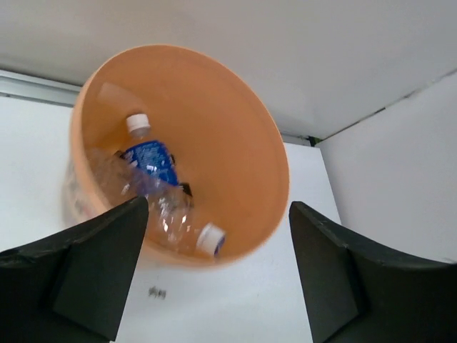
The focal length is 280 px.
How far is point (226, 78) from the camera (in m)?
0.35
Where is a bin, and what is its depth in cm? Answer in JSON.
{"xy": [173, 81], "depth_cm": 34.9}
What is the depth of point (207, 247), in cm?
30.7
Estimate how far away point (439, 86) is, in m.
0.64
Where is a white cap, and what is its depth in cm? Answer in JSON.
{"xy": [211, 239], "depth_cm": 30.7}
